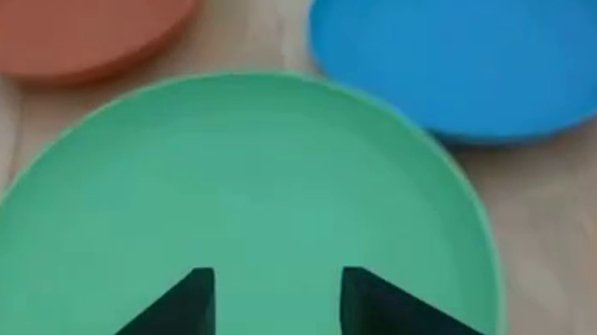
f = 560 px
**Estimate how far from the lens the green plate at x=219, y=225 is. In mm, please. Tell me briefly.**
I'd say 299 mm.

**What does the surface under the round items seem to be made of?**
It looks like light-coloured wood.

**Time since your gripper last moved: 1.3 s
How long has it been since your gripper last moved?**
It has been 1.3 seconds since my gripper last moved.

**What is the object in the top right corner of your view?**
It is a round blue item that looks like a plate.

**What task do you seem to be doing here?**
Possibly handling colourful plates

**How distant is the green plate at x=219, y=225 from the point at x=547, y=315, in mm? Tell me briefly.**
approx 166 mm

